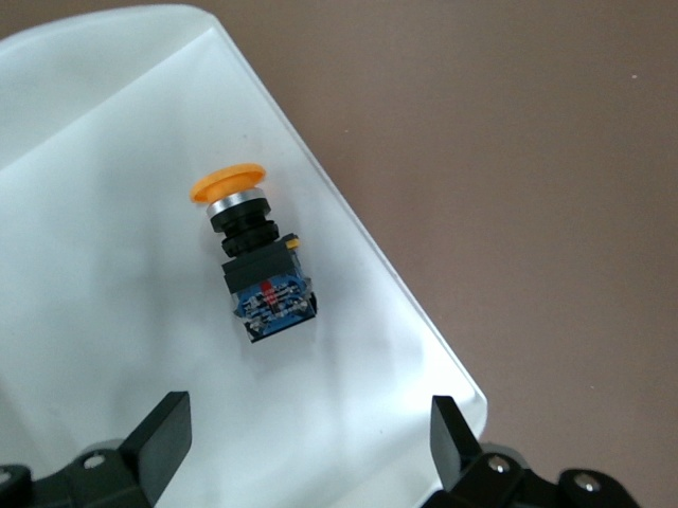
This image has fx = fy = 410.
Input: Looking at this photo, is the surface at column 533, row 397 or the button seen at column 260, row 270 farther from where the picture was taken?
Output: The surface at column 533, row 397 sits farther back.
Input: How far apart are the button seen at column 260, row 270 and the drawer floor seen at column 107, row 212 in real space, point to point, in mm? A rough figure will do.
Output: About 105 millimeters apart.
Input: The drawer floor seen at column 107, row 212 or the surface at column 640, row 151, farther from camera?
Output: My answer is the surface at column 640, row 151.
